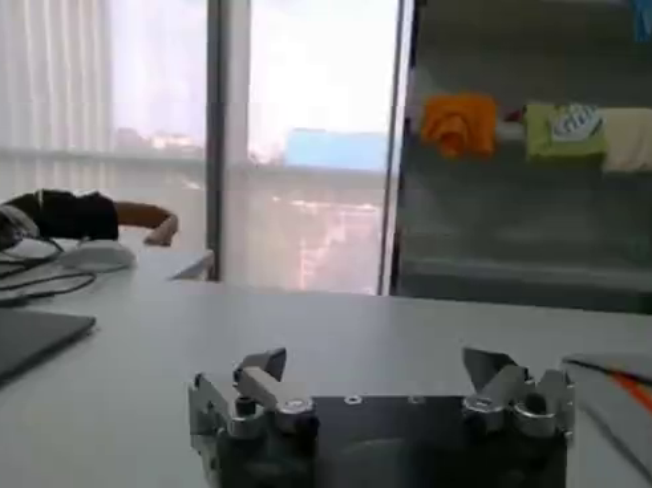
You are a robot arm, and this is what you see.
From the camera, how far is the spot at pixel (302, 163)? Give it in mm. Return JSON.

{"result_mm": 1740}

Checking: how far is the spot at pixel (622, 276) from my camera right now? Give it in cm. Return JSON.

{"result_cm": 109.7}

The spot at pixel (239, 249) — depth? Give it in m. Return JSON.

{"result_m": 1.841}

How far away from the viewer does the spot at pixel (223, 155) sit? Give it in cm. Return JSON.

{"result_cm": 178.9}

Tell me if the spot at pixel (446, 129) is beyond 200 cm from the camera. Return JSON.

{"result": false}

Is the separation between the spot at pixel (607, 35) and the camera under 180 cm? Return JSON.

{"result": true}

